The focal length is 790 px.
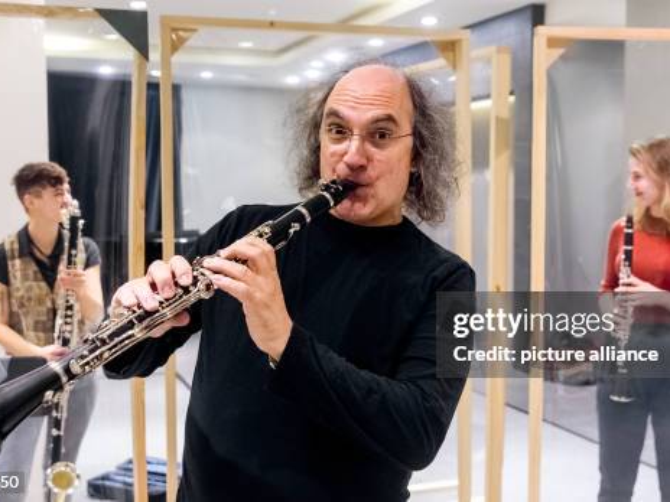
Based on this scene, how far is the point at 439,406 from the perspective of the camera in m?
1.23

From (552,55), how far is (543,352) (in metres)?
1.00

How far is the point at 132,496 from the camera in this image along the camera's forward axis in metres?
3.27

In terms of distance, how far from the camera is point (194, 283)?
4.21 feet

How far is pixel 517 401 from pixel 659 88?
268 cm

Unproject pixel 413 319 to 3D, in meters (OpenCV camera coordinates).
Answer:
(0.13, 0.12, 1.33)

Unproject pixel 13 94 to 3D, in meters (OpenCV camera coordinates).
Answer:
(-1.01, -0.49, 2.52)

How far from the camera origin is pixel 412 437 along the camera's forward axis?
1.19m

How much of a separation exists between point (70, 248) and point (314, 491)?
1.53 metres

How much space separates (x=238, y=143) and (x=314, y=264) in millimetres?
1464

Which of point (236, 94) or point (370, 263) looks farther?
point (236, 94)

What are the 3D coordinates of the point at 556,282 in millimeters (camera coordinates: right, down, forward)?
(779, 109, 2755)

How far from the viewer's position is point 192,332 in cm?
153

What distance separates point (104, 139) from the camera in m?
2.57

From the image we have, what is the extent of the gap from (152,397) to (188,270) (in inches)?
139

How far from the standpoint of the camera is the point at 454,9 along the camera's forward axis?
5055mm

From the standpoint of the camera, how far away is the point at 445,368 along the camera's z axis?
134cm

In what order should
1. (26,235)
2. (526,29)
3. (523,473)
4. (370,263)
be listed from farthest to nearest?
(526,29)
(523,473)
(26,235)
(370,263)

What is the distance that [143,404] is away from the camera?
2.64 m

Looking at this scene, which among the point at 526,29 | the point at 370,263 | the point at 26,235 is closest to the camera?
the point at 370,263

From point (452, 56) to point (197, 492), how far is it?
1.93 m

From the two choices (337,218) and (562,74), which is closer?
(337,218)
